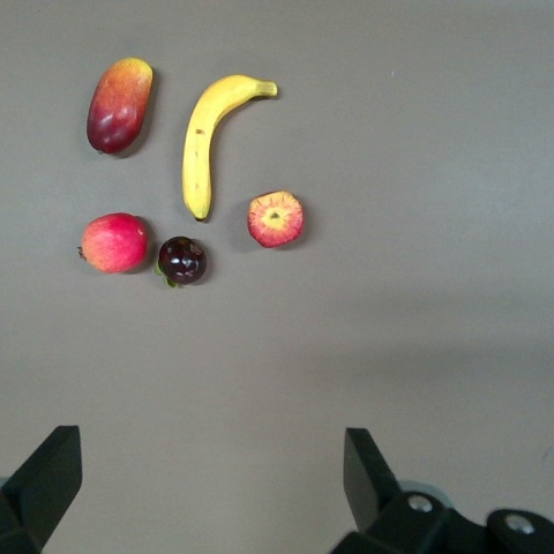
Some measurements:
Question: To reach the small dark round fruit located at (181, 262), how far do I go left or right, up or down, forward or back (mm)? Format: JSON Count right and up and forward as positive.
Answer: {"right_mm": -61, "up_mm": 52, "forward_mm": 383}

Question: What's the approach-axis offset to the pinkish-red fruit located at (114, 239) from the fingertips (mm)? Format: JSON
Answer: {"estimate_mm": 376}

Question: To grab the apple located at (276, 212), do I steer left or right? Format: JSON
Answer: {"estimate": "right"}

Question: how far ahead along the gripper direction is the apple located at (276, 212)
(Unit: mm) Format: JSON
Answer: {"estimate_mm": 363}

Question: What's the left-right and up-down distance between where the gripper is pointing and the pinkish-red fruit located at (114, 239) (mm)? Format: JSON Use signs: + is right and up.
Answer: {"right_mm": -140, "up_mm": 80}

